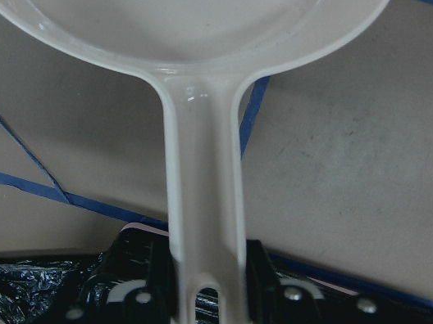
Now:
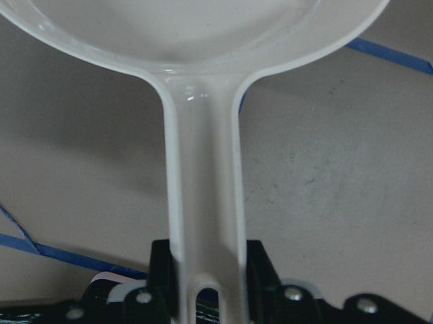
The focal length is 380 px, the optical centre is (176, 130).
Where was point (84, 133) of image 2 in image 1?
[115, 80]
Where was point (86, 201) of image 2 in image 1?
[116, 150]
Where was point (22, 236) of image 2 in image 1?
[52, 185]
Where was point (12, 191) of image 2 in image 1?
[42, 138]
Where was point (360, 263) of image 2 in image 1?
[396, 222]
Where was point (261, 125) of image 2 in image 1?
[297, 74]
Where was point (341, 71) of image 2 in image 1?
[384, 18]
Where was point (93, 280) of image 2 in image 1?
[123, 228]
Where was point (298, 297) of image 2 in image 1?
on the gripper
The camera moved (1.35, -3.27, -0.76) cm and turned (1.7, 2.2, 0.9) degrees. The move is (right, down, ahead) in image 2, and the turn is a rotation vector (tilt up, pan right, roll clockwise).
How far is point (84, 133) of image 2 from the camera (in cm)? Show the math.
Match in image 1: (115, 80)
Lens distortion: small
Without the rotation = (115, 80) rotated by (-1.7, -2.2, -0.9) degrees = (99, 92)
Parallax in y = 92 − 133 = -41 px
Pixels from centre = 92 − 130 = -38 px
Depth = (focal length × move down − pixels from centre × move ahead) ÷ parallax = (380 × (-3.27) − (-38) × (-0.76)) ÷ (-41) = (-1242.6 − 28.88) ÷ (-41) = -1271.48 ÷ (-41) = 31.0 cm
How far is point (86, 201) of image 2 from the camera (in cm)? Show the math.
Match in image 1: (116, 150)
Lens distortion: small
Without the rotation = (116, 150) rotated by (-1.7, -2.2, -0.9) degrees = (101, 163)
Parallax in y = 163 − 201 = -38 px
Pixels from centre = 163 − 130 = 33 px
Depth = (focal length × move down − pixels from centre × move ahead) ÷ parallax = (380 × (-3.27) − 33 × (-0.76)) ÷ (-38) = (-1242.6 − (-25.08)) ÷ (-38) = -1217.52 ÷ (-38) = 32.0 cm
